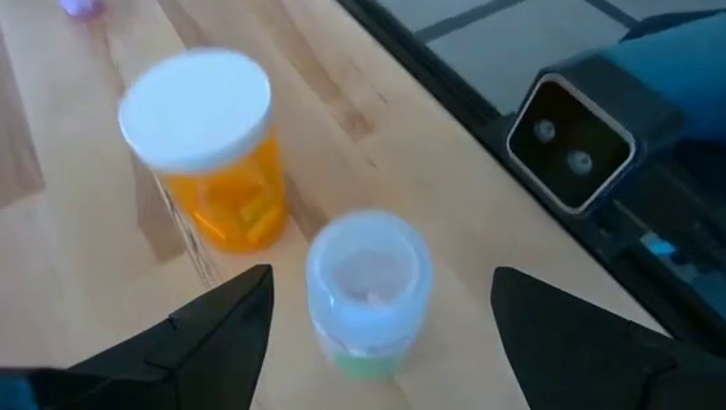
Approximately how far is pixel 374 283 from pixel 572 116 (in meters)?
0.10

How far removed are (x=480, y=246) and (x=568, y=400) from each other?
101mm

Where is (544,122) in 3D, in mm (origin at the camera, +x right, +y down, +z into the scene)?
(69, -32, 163)

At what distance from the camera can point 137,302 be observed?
159mm

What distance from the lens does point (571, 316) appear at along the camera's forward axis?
0.253 feet

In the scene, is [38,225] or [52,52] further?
[52,52]

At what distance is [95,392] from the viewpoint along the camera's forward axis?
0.133ft

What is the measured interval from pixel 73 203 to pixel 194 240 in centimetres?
6.1

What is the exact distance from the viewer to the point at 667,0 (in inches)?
63.60

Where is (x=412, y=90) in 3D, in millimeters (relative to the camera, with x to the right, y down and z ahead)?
(26, -60, 222)

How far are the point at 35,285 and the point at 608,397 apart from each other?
0.19 m

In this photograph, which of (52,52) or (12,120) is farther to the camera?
(52,52)

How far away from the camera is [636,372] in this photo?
61 mm

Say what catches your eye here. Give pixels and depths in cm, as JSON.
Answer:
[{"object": "orange bottle", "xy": [209, 146], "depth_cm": 11.8}]

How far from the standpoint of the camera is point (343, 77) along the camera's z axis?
0.742ft

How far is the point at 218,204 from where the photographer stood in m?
0.14

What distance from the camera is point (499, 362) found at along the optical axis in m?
0.15
